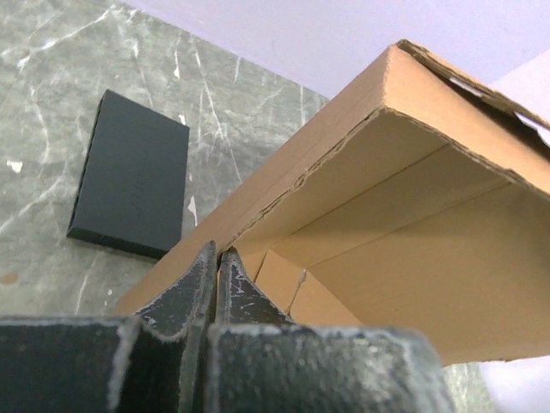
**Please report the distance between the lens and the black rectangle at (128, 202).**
34.3 cm

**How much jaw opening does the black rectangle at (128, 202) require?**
10.0 cm

